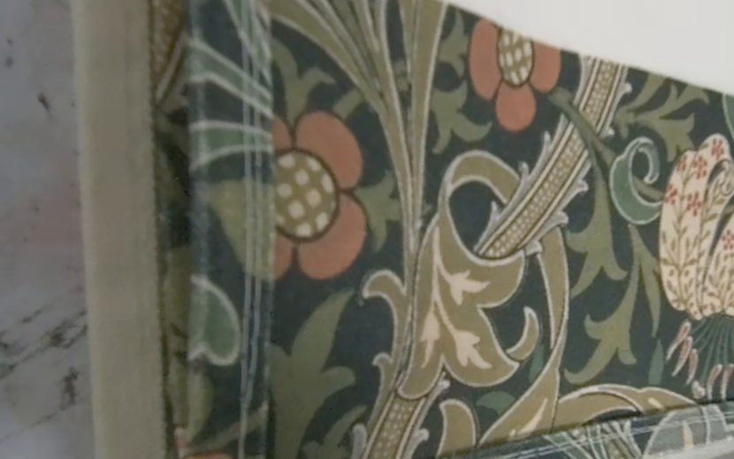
Query: What is the true 3D distance from the point at (218, 394) to the point at (726, 421)?
Result: 15.5 cm
Query: Given the point at (726, 421) and the point at (209, 358), return the one farther from the camera.
Result: the point at (726, 421)
Query: Guess how far the point at (298, 63) is from the lens.
Result: 10.5 cm
Query: In this image, which is closer: the point at (218, 394) or the point at (575, 356)?
Result: the point at (218, 394)
Query: distance from camera to the point at (473, 270)?
Result: 12.9 cm
Query: Let me know the depth of the point at (187, 44).
Result: 9.4 cm
Query: How far apart are the point at (187, 44) and the point at (575, 356) in real space, point to point?
Result: 10.8 cm
